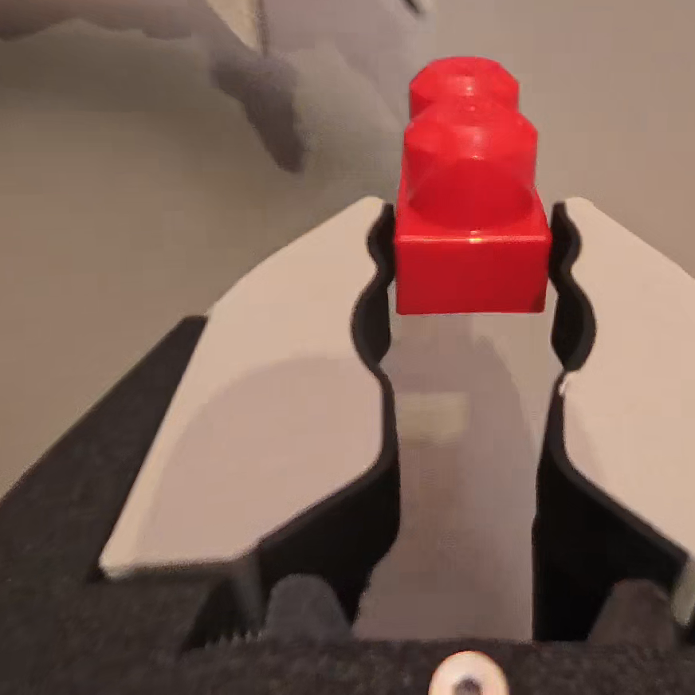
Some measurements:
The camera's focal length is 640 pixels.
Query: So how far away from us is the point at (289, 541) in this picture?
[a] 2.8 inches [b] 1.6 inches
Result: a
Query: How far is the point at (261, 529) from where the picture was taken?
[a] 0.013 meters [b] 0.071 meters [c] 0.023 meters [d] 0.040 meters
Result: b
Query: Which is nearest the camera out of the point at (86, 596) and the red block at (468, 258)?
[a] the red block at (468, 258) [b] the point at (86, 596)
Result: b
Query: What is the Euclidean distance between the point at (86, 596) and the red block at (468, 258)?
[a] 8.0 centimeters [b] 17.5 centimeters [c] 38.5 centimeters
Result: a
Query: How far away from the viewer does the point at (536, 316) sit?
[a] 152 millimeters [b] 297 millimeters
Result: b
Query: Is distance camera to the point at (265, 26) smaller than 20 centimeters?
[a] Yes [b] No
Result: b
